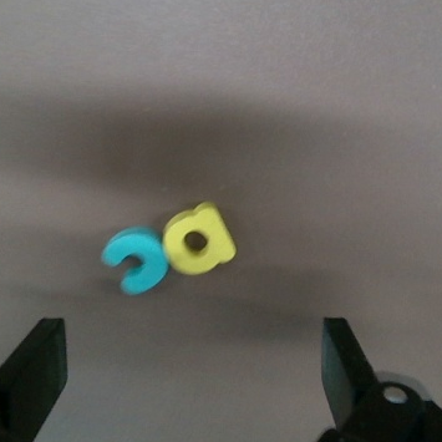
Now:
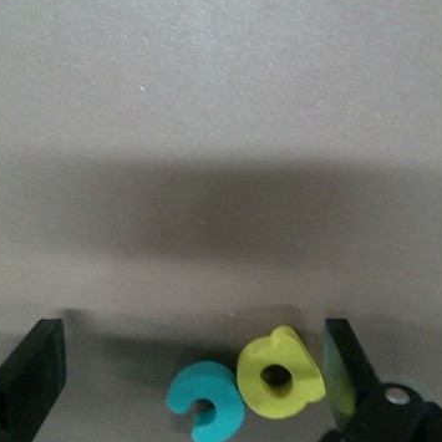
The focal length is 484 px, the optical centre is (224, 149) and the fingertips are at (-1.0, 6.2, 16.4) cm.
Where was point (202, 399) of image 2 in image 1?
[133, 256]
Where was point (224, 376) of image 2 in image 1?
[153, 238]
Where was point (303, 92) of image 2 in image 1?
[243, 8]
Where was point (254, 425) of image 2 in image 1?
[174, 279]
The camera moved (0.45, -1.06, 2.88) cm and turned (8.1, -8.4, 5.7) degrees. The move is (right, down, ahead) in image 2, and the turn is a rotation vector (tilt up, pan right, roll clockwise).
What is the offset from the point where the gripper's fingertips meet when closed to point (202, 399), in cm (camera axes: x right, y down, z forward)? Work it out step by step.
In image 1: (133, 256)
Lens distortion: small
With the camera's turn undone = (133, 256) rotated by (-8.1, 8.4, -5.7) degrees = (217, 334)
Parallax in y = 334 − 399 = -65 px
Pixels from centre = 334 − 149 = 185 px
Depth = (focal length × move down − pixels from centre × move ahead) ÷ parallax = (484 × (-1.06) − 185 × 2.88) ÷ (-65) = (-513.04 − 532.8) ÷ (-65) = -1045.84 ÷ (-65) = 16.1 cm
Right of the camera = (x − centre x) × depth ÷ focal length = (202 − 224) × 16.1 ÷ 484 = -0.7 cm
Down from the camera = (y − centre y) × depth ÷ focal length = (399 − 149) × 16.1 ÷ 484 = 8.3 cm
Offset = (right, down, depth) − fingertips = (-0.7, 8.3, 16.1) − (-1.0, 6.2, 16.4) = (0.3, 2.1, -0.3) cm
If I closed now, would that point be between the fingertips? no
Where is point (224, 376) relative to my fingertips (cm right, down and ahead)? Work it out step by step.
In image 1: (153, 238)
Lens distortion: small
With the camera's turn undone = (153, 238) rotated by (-8.1, 8.4, -5.7) degrees = (236, 313)
Parallax in y = 313 − 376 = -63 px
Pixels from centre = 313 − 149 = 164 px
Depth = (focal length × move down − pixels from centre × move ahead) ÷ parallax = (484 × (-1.06) − 164 × 2.88) ÷ (-63) = (-513.04 − 472.32) ÷ (-63) = -985.36 ÷ (-63) = 15.6 cm
Right of the camera = (x − centre x) × depth ÷ focal length = (224 − 224) × 15.6 ÷ 484 = 0.0 cm
Down from the camera = (y − centre y) × depth ÷ focal length = (376 − 149) × 15.6 ÷ 484 = 7.3 cm
Offset = (right, down, depth) − fingertips = (0.0, 7.3, 15.6) − (-1.0, 6.2, 16.4) = (1.0, 1.1, -0.8) cm
If I closed now, would that point be between the fingertips? maybe
